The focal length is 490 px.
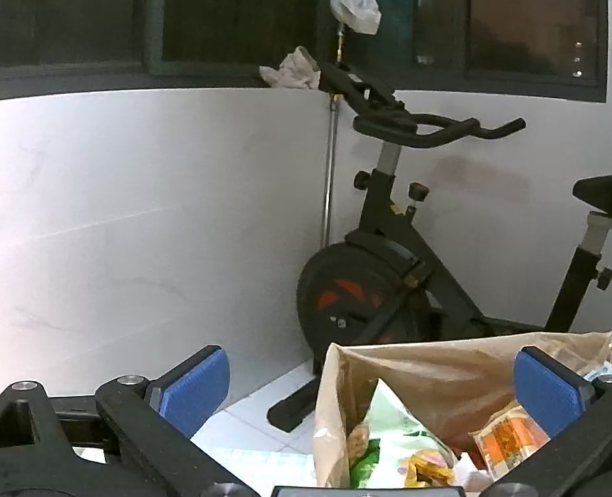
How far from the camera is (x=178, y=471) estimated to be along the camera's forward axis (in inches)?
2.68

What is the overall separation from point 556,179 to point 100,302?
121.3 centimetres

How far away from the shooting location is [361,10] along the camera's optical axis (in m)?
1.486

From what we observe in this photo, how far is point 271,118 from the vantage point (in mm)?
1425

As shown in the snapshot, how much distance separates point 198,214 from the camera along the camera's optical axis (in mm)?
1276

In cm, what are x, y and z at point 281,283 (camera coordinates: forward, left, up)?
(155.6, 7.9, -11.1)

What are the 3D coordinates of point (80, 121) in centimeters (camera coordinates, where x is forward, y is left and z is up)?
(97.8, 51.0, 27.5)

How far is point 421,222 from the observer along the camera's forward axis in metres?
1.519

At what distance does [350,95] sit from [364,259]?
1.460ft

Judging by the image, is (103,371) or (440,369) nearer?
(440,369)

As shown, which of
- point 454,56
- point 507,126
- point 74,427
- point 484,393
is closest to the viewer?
point 74,427

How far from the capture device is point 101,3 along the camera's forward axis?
1061 mm

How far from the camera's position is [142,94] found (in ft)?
3.578

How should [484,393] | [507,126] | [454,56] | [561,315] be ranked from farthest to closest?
[454,56] > [507,126] > [561,315] > [484,393]

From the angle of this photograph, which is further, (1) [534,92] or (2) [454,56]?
(2) [454,56]

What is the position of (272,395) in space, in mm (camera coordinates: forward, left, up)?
(1523, 115, -474)

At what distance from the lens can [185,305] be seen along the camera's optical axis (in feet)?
4.209

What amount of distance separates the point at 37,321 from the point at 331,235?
1.020 meters

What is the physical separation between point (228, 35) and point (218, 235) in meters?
0.609

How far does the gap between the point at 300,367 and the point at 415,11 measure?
4.291 feet

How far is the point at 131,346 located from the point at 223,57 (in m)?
0.862

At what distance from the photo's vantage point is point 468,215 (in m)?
1.401

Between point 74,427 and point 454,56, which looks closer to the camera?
point 74,427
